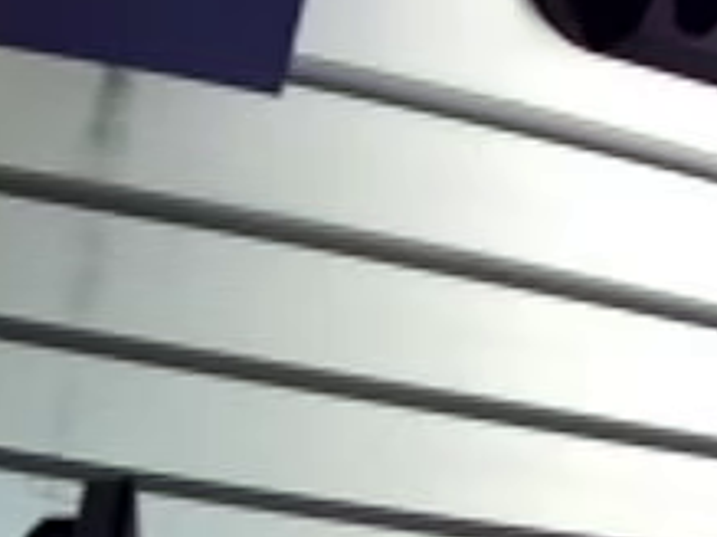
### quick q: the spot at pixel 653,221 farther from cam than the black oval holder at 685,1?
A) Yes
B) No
A

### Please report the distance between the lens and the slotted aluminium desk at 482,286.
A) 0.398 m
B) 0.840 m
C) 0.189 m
A

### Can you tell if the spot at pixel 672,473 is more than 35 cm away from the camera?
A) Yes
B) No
A

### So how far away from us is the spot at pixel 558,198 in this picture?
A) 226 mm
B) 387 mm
B

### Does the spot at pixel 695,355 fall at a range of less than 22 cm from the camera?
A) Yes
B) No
B

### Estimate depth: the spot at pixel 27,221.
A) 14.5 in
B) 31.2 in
A

